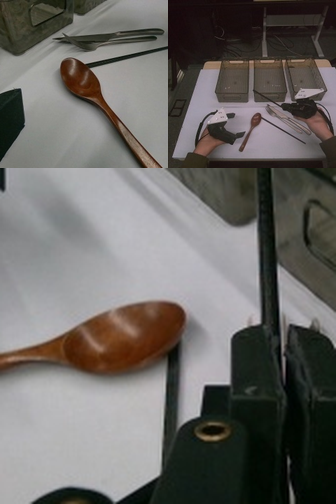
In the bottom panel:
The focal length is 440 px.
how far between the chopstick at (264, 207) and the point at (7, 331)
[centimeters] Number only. 18.4
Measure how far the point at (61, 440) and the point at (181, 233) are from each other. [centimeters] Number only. 14.8
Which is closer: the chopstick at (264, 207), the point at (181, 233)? chopstick at (264, 207)
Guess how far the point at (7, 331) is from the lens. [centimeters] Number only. 26.6
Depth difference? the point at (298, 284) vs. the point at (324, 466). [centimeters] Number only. 17.1
